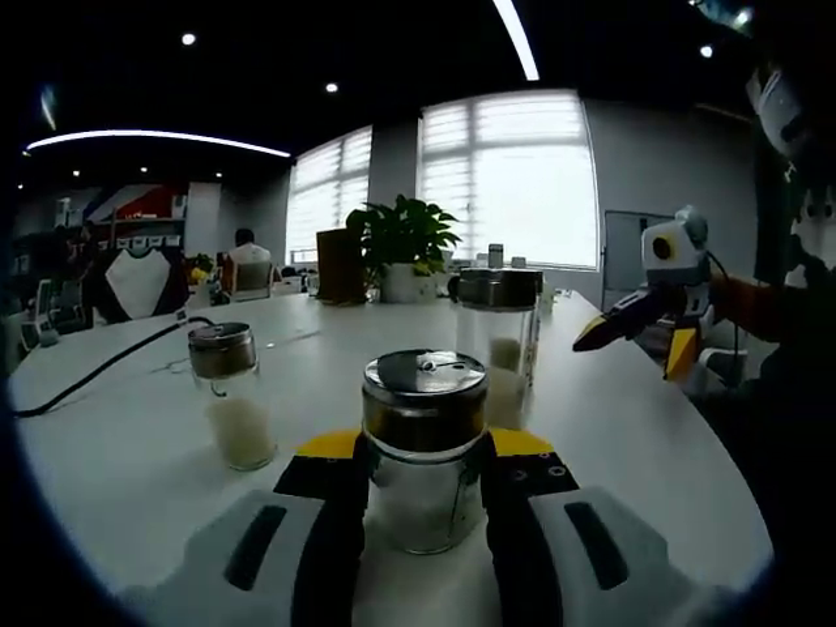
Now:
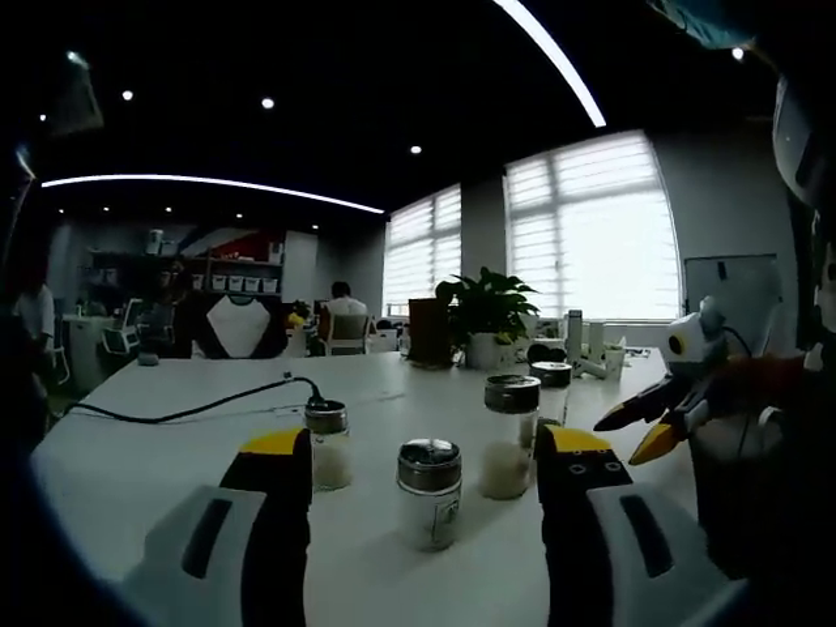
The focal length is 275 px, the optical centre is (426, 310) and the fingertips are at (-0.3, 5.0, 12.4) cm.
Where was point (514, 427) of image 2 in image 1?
[508, 332]
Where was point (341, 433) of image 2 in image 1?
[247, 371]
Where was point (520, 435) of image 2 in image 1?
[519, 344]
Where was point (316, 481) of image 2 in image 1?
[227, 458]
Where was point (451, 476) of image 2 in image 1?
[473, 416]
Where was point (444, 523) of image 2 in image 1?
[466, 503]
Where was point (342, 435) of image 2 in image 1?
[251, 376]
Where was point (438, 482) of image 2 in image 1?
[454, 430]
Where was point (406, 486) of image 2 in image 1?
[385, 445]
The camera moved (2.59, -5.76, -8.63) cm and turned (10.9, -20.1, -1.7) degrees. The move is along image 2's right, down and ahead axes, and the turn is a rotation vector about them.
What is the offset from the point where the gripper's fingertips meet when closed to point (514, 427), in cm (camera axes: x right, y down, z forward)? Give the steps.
In image 1: (508, 332)
Lens distortion: small
Corrected for the turn = (508, 332) rotated by (-10.9, 20.1, 1.7) degrees = (636, 402)
Disparity in x = 636 - 514 = 122 px
Pixels from centre = 636 - 426 = 210 px
Depth = (focal length * move right - pixels from centre * move ahead) / disparity = (275 * 2.59 - 210 * (-8.63)) / 122 = (712.25 - (-1812.3)) / 122 = 2524.55 / 122 = 20.7 cm
Right of the camera: about 7.3 cm
Down from the camera: about 9.8 cm
From the fingertips = (right, down, depth) - fingertips = (7.3, 9.8, 20.7) - (-0.3, 5.0, 12.4) = (7.6, 4.8, 8.3) cm
Between the fingers? no
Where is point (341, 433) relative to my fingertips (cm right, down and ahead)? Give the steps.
In image 1: (247, 371)
Lens distortion: too large to triangulate
Depth by eye: about 23.4 cm
Right of the camera: about -8.2 cm
Down from the camera: about 11.7 cm
From the fingertips = (right, down, depth) - fingertips = (-8.2, 11.7, 23.4) - (-0.3, 5.0, 12.4) = (-7.9, 6.7, 11.0) cm
Between the fingers? no
